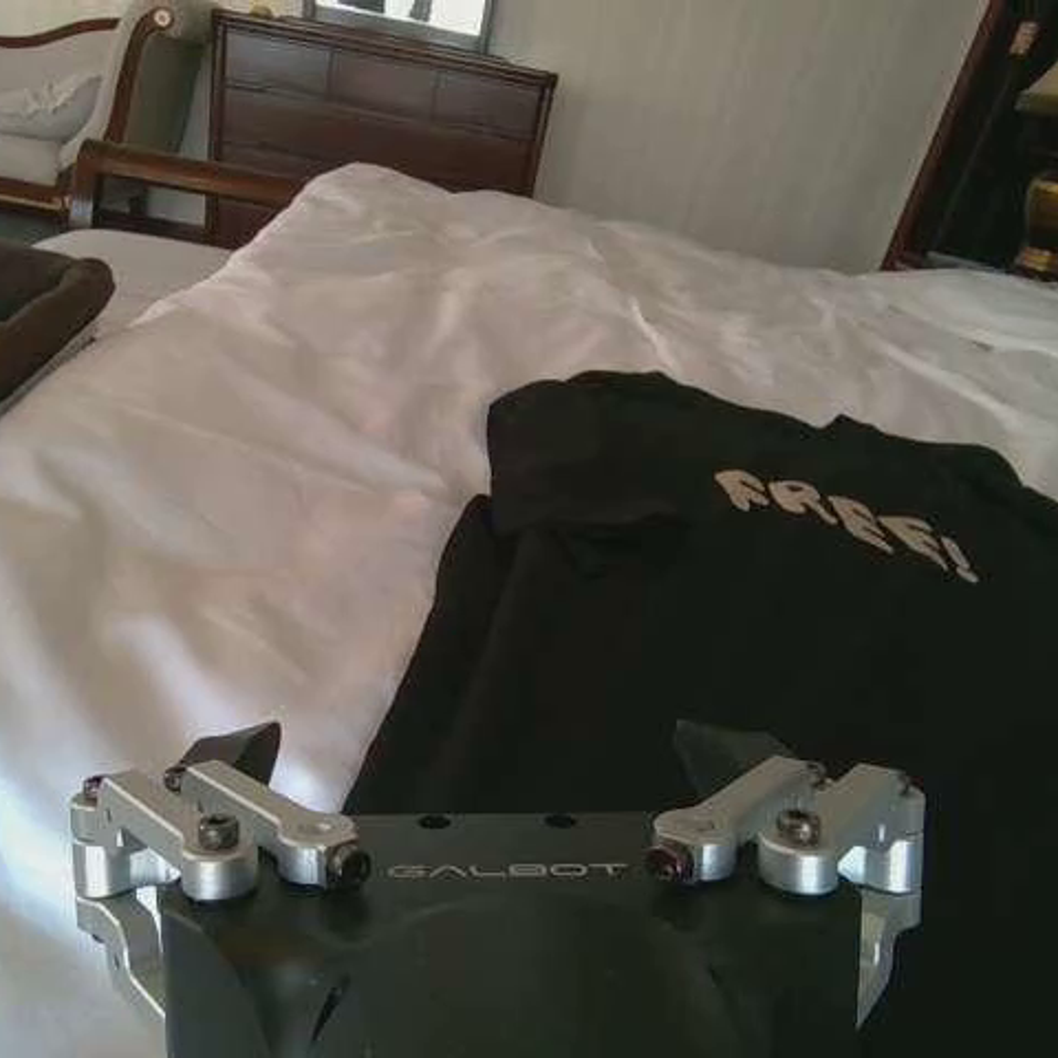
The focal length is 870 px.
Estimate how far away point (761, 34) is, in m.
3.132
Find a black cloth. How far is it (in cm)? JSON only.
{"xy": [858, 594], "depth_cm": 44.4}
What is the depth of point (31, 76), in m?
2.972
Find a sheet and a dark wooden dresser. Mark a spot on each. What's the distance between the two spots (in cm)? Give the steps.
Sheet: pixel (192, 541), depth ≈ 36.9 cm
Dark wooden dresser: pixel (309, 98), depth ≈ 283.7 cm
Gap in the image plane ≈ 148.7 cm
Depth gap = 283.7 − 36.9 = 246.8 cm
Straight-line distance = √(gap in the image plane² + depth gap²) = √(148.7² + 246.8²) = 288.1 cm
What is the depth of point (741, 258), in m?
1.627
